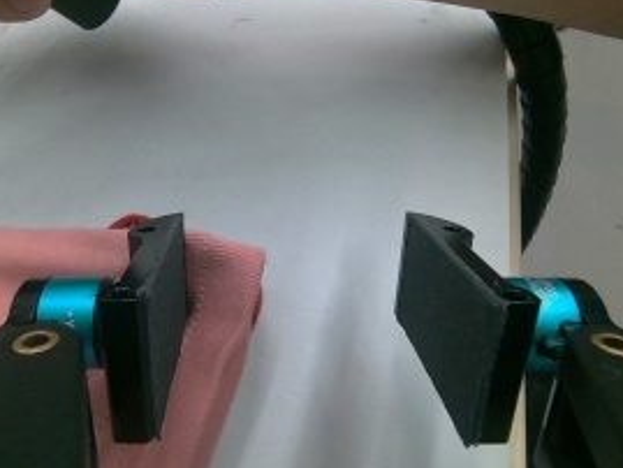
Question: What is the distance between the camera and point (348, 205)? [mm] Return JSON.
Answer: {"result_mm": 147}

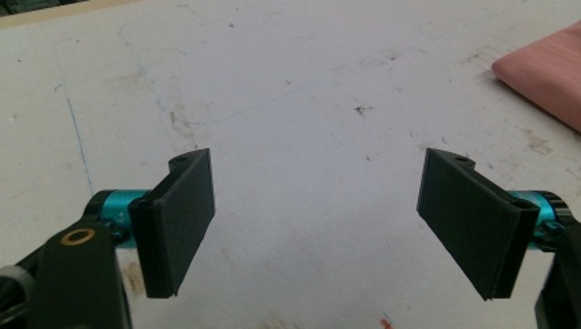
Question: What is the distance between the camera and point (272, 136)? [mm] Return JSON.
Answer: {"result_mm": 191}

